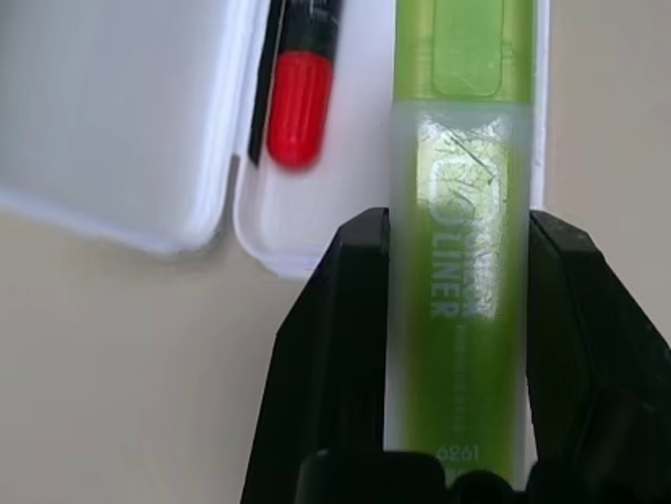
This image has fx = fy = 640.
what depth is point (615, 17) at
Answer in centimetres. Tell me briefly.
Answer:
Its depth is about 18.7 cm.
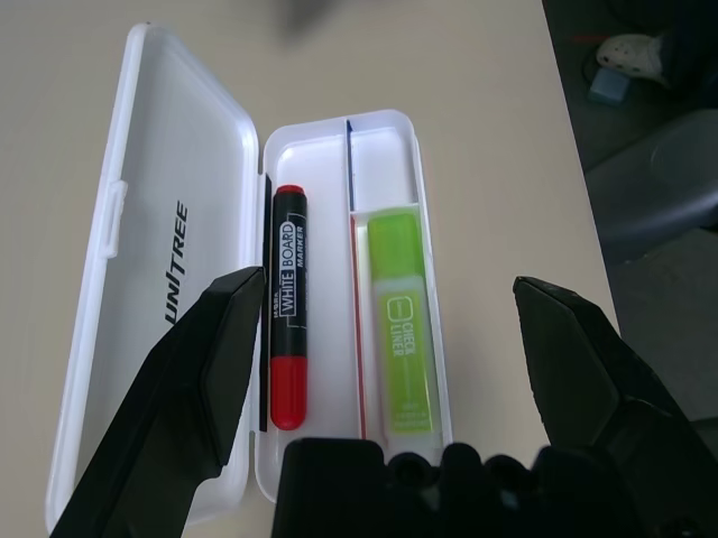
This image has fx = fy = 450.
what depth is point (288, 105) at
Answer in centimetres. Tell me briefly.
Answer:
Its depth is about 28.5 cm.
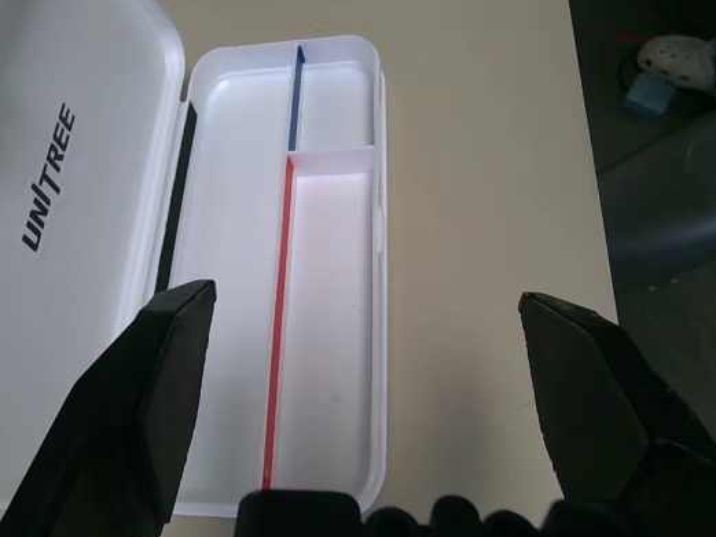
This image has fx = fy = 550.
what depth is point (309, 364) at
Answer in centimetres. Tell me briefly.
Answer:
Its depth is about 19.3 cm.
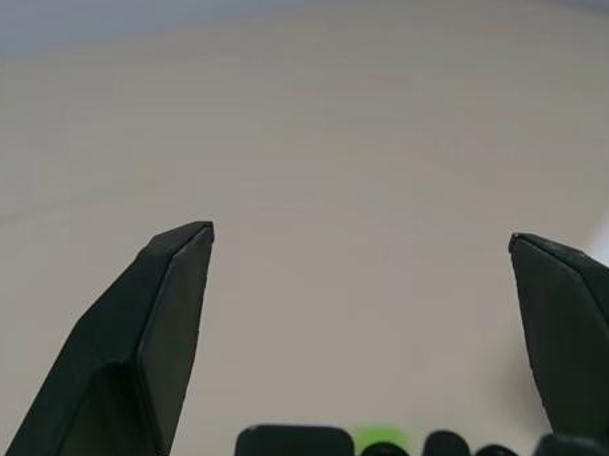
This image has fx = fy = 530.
what depth is point (580, 87) at
Answer in centimetres. Tell me briefly.
Answer:
Its depth is about 59.3 cm.
